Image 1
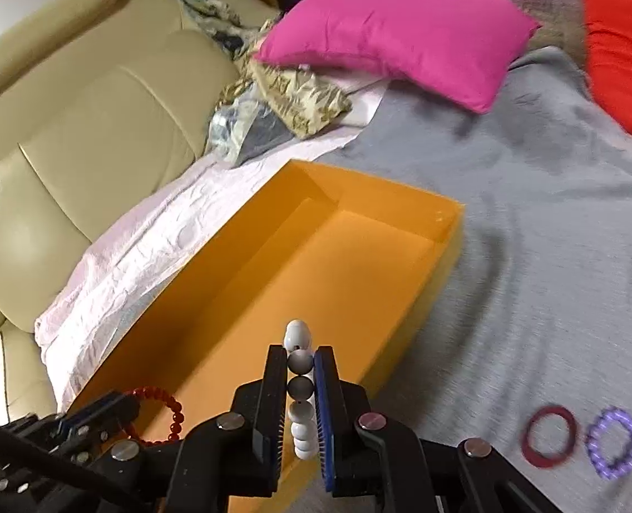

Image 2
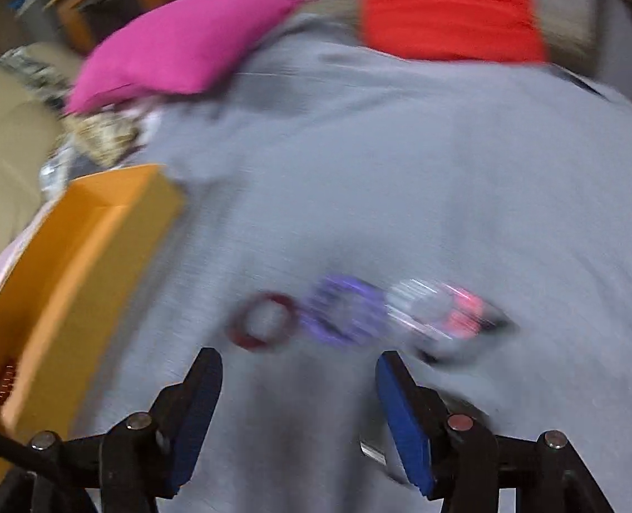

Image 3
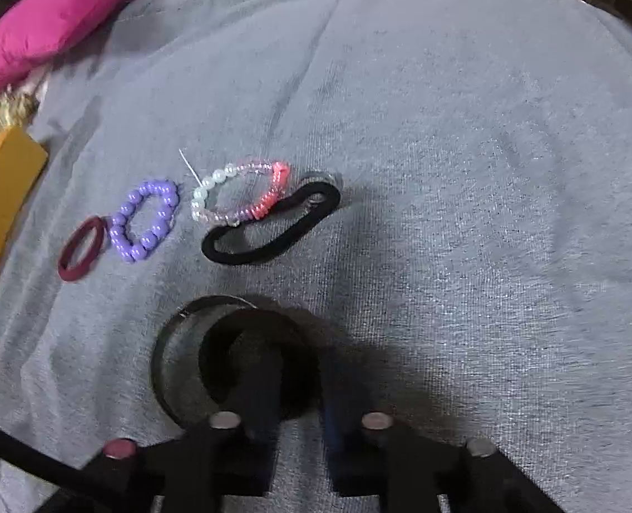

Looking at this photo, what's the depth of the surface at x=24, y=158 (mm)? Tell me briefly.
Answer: Estimated at 248 mm.
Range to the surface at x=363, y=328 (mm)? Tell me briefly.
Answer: Around 128 mm.
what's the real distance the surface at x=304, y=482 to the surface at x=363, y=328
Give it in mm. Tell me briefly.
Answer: Around 63 mm.
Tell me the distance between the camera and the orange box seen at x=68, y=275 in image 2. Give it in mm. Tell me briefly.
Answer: Roughly 349 mm.
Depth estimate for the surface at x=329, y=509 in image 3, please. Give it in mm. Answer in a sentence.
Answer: Its depth is about 98 mm.
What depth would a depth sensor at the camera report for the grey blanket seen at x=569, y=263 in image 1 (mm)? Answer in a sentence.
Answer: Its depth is about 269 mm.
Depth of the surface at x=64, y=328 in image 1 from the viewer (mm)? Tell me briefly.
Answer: Depth: 405 mm.
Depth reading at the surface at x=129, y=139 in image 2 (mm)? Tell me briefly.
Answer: Looks like 549 mm.
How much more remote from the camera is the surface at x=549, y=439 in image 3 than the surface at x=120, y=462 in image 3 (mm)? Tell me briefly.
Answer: Around 35 mm deeper.
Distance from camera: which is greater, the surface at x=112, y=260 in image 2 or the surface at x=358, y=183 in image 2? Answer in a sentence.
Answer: The surface at x=358, y=183 in image 2 is the farther one.
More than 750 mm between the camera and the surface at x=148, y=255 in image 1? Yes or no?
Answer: No.
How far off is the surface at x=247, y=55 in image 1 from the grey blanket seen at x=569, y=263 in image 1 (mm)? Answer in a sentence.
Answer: The distance is about 634 mm.
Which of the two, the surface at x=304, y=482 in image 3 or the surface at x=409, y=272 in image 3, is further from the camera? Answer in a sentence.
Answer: The surface at x=409, y=272 in image 3, it's more distant.
